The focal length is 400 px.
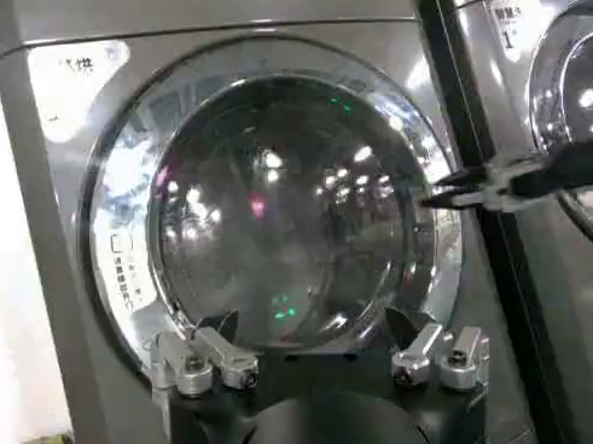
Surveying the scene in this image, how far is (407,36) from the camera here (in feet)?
2.278

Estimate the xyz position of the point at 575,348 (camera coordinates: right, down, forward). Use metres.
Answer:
(0.485, 0.219, 0.683)

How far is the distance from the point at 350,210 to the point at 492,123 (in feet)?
1.027

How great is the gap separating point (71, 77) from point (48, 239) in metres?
0.212

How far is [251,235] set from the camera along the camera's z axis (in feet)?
1.923

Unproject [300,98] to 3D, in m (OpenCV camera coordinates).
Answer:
(0.006, -0.192, 0.620)

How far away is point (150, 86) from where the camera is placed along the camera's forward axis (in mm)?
540

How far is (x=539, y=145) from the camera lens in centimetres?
72.4

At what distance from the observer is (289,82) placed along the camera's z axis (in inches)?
23.37

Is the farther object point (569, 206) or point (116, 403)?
point (569, 206)

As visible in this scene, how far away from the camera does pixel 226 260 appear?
0.571m

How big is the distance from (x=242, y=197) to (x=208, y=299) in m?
0.155

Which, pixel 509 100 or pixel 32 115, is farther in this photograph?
pixel 509 100

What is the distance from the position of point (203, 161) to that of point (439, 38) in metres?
0.481

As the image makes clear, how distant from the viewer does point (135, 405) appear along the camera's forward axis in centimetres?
49.6

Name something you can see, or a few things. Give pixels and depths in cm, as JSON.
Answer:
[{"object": "closed door", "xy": [274, 205], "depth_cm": 60.1}]

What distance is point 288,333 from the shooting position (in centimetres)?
58.3
